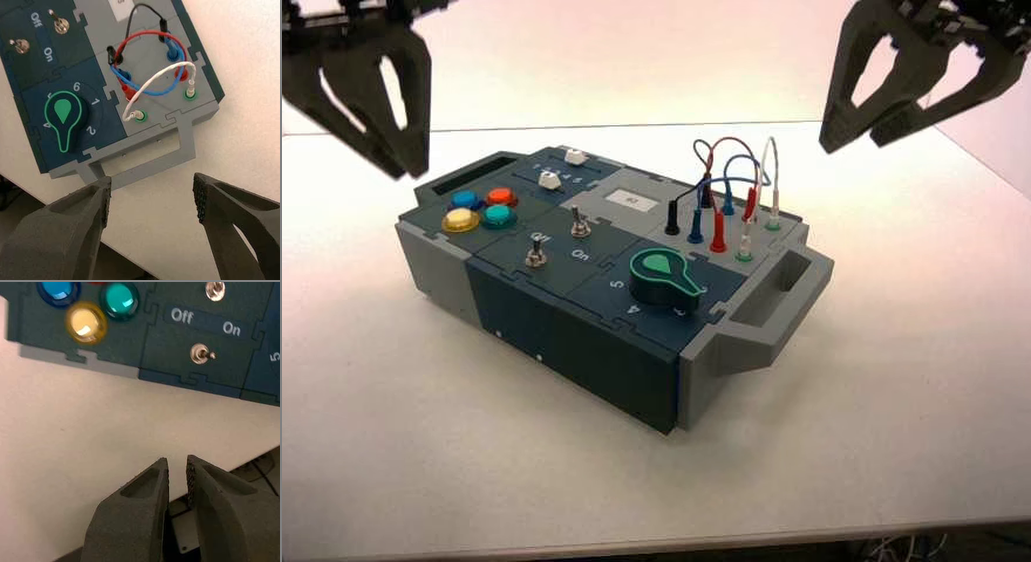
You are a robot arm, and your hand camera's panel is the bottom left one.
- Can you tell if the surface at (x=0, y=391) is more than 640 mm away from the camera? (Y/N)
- N
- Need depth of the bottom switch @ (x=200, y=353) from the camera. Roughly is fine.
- around 232 mm
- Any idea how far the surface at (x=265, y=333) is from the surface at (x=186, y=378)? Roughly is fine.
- around 85 mm
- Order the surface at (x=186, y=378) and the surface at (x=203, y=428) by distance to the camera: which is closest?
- the surface at (x=186, y=378)
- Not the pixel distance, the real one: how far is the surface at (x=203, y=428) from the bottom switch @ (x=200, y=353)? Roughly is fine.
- around 138 mm
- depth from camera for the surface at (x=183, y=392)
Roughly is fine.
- around 327 mm
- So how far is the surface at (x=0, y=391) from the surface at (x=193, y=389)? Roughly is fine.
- around 231 mm
